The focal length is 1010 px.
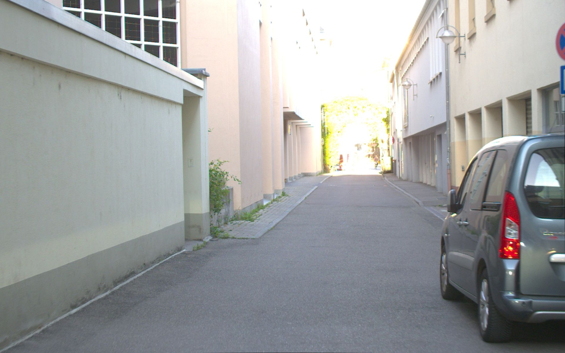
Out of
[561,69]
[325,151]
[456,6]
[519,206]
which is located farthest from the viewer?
[325,151]

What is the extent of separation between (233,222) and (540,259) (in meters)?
15.1

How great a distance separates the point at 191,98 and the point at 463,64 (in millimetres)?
16585

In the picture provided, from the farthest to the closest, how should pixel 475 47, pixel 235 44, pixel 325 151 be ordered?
pixel 325 151
pixel 475 47
pixel 235 44

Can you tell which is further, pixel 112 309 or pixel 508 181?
pixel 112 309

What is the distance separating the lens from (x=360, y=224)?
78.5 ft

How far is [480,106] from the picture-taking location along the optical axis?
27292 mm

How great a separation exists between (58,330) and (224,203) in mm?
10987

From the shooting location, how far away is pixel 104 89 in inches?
441

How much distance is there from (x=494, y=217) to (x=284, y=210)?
66.6ft

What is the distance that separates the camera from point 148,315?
32.8 feet

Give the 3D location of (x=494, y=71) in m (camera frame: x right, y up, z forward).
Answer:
(5.21, 2.45, 24.56)

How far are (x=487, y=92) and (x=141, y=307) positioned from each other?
17.1 m

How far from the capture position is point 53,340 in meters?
8.51

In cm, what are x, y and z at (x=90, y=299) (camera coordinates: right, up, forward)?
(-197, -129, 1042)

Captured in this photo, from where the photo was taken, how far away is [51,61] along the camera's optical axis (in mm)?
9180

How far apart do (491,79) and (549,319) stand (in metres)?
17.9

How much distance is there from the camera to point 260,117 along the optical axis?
27474 millimetres

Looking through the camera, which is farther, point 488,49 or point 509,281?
point 488,49

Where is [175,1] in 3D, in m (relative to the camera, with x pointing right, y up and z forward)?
(-2.63, 4.24, 25.16)

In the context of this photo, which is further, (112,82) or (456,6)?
(456,6)

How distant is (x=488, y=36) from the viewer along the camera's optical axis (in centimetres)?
2560

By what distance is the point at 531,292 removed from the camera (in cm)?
801
